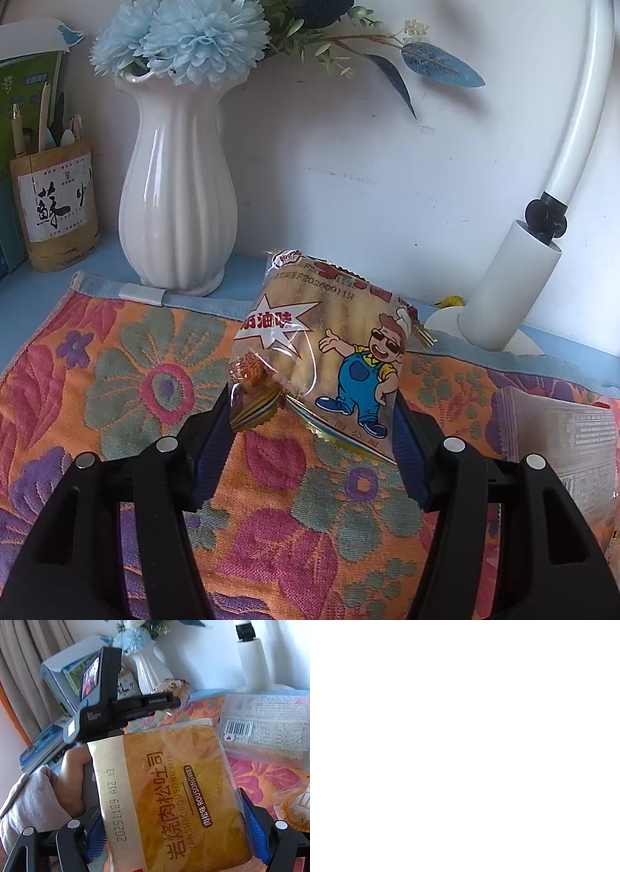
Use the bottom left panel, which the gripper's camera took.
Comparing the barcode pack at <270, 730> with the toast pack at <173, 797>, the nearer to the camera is the toast pack.
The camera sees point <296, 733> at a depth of 14 cm.
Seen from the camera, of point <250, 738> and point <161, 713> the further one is point <161, 713>.
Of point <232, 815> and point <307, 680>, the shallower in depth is point <232, 815>.
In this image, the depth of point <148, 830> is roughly 8 cm.
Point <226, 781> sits 9 cm from the camera.
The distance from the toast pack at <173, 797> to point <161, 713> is 23 cm.
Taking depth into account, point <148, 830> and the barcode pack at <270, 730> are 16 cm apart.
